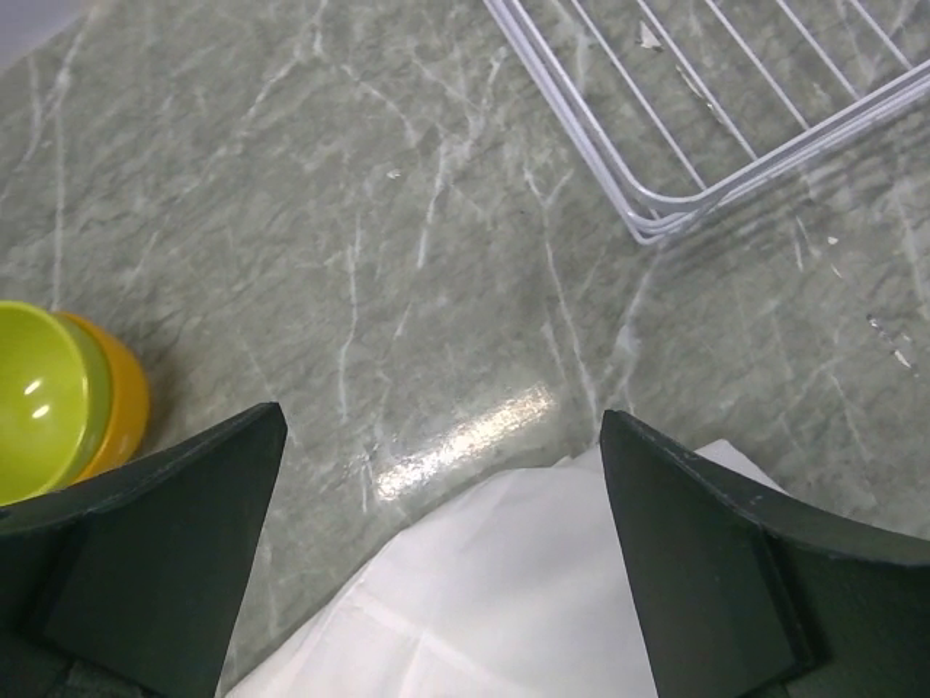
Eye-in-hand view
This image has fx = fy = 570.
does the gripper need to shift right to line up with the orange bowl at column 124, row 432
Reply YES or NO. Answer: NO
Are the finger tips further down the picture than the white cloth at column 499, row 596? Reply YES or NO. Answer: NO
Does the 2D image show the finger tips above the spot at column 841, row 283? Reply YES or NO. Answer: NO
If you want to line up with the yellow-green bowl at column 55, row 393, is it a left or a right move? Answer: left
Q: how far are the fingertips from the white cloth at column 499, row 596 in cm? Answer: approx. 15.3 cm
